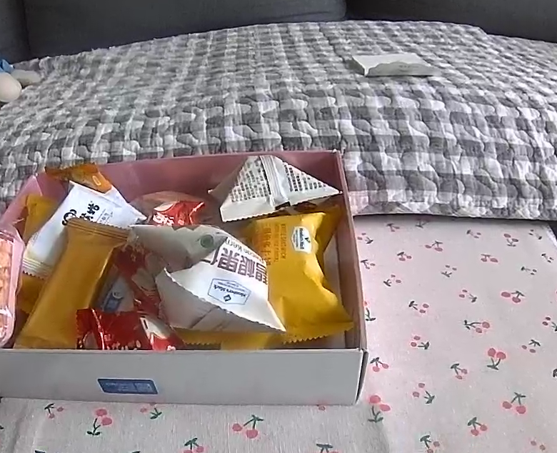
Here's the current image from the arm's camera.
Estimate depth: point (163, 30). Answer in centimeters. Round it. 84 centimeters.
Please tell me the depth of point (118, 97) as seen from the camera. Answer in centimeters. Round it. 57 centimeters.
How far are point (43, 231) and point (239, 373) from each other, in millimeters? 168 millimeters.
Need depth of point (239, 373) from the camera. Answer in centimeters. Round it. 26 centimeters.
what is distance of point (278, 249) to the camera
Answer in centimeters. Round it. 31 centimeters.
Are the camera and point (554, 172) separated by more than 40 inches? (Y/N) N.
